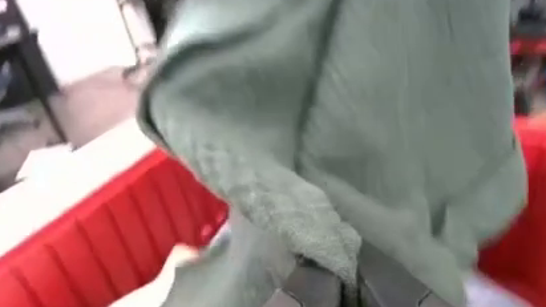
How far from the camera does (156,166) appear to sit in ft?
1.576

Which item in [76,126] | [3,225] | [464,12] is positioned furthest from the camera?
[76,126]

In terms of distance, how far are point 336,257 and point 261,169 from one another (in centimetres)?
2.8

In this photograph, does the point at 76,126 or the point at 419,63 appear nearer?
the point at 419,63

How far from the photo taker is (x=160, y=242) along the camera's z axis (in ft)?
1.636

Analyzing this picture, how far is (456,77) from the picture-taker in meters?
0.129

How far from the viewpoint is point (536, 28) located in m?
0.854

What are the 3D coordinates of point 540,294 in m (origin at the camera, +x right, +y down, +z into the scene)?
(0.280, 0.147, 0.430)

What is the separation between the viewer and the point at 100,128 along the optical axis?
3152 millimetres

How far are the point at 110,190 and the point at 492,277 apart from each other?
0.426m

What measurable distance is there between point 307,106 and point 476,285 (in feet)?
1.264

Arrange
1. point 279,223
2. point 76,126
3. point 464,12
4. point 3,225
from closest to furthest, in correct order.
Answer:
point 279,223 → point 464,12 → point 3,225 → point 76,126

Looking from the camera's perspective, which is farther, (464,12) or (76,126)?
(76,126)

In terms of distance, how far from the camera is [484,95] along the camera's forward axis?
0.132m

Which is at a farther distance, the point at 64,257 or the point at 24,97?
the point at 24,97

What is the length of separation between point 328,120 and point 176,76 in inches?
1.59

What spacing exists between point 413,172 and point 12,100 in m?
4.349

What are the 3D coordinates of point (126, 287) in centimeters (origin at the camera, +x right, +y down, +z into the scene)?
(-15.9, 14.6, 46.4)

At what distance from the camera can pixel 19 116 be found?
3837 mm

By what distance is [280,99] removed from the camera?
0.372 feet

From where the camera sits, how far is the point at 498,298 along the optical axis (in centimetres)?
38.9

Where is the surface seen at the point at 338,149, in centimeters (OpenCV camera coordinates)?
(1.7, -0.1, 11.4)
